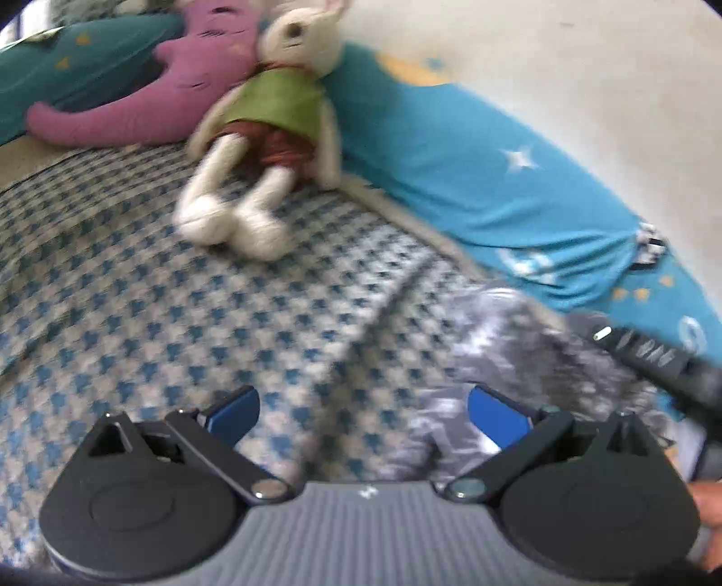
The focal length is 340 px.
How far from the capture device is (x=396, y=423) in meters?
0.22

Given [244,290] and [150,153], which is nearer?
[244,290]

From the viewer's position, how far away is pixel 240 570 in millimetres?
38

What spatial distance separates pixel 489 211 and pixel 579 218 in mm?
112

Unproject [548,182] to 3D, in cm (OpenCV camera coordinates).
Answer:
(20.8, -14.8, 32.9)

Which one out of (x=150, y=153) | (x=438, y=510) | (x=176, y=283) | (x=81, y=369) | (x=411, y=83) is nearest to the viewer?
(x=438, y=510)

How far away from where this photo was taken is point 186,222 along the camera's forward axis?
9.39 inches

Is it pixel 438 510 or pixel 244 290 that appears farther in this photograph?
pixel 244 290

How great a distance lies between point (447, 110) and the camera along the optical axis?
34.1 cm

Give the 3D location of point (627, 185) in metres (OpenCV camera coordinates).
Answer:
(0.353, -0.172, 0.335)

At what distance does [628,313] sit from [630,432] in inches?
14.13

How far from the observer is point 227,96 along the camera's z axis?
30.2 cm

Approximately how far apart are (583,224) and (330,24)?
15.06 inches

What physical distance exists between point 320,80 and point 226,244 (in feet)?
0.89

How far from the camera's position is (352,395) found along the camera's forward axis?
22.6cm

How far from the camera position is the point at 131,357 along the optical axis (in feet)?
0.59

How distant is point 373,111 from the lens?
364 millimetres

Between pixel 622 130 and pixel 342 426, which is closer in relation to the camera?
pixel 342 426

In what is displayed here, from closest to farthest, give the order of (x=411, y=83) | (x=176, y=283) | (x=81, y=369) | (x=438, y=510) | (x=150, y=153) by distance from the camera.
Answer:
(x=438, y=510)
(x=81, y=369)
(x=176, y=283)
(x=150, y=153)
(x=411, y=83)

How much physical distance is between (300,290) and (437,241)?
178 millimetres

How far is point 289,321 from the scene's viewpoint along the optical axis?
0.809ft

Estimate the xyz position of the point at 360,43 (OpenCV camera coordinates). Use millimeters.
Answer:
(-11, -369, 358)

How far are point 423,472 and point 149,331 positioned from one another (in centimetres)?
20.1
